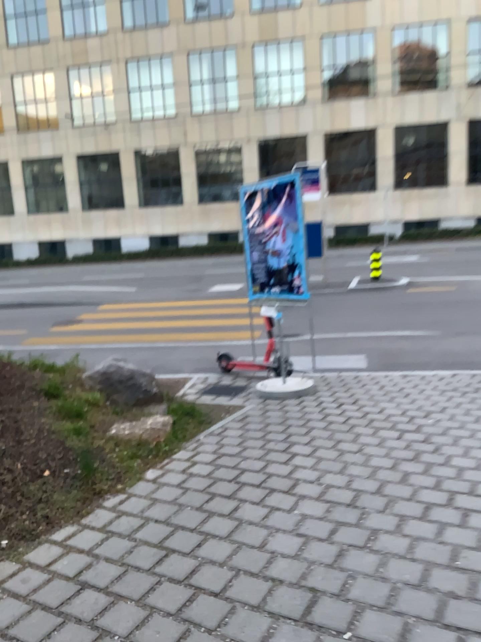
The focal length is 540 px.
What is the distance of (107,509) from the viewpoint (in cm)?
316

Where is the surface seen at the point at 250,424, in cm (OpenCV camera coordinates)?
(9, 94, 461)

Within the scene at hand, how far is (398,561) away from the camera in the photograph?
2523 millimetres

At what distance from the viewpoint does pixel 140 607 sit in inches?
91.3

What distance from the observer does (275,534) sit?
282cm

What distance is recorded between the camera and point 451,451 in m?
3.77

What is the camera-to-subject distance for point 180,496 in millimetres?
3275

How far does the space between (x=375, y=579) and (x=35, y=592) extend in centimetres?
155

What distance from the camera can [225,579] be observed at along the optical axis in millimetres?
2477

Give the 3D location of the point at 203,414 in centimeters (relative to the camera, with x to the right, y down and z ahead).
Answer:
(-33, 91, 490)

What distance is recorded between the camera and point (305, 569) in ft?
8.26

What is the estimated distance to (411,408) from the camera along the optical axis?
4777mm

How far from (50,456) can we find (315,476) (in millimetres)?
1755

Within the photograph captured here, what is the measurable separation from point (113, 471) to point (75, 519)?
0.49 m

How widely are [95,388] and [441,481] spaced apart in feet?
9.43

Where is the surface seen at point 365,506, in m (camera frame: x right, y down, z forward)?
(0.72, 1.09, 3.06)

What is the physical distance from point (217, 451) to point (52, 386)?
157 cm
